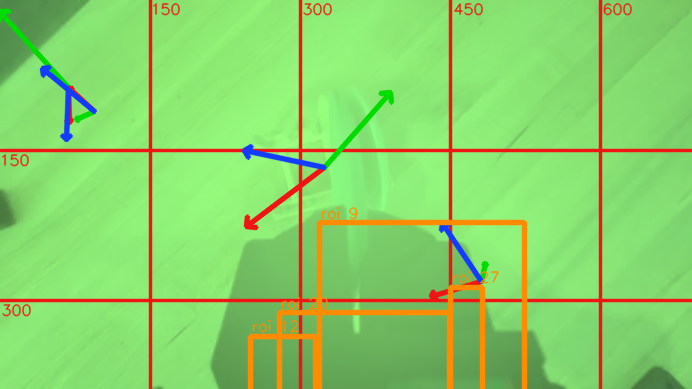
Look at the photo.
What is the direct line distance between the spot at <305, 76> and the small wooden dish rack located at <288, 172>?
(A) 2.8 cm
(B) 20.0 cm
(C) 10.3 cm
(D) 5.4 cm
(C)
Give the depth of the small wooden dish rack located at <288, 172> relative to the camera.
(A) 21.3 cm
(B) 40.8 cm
(B)
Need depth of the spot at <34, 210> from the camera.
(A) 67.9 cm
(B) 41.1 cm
(B)
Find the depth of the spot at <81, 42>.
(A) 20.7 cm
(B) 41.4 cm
(B)
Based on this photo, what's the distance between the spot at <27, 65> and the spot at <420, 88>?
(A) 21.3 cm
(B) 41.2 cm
(B)
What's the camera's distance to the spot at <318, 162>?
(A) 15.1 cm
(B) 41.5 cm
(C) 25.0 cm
(B)
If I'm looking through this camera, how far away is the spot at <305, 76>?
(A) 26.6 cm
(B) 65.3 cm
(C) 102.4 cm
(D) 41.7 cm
(D)
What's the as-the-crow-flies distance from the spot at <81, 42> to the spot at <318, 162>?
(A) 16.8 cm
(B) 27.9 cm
(B)
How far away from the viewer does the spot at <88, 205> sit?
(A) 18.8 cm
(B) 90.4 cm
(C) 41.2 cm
(C)
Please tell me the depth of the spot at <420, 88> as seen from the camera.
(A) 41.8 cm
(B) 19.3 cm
(A)
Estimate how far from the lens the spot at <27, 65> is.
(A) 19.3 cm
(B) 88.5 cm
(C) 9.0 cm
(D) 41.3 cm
(D)
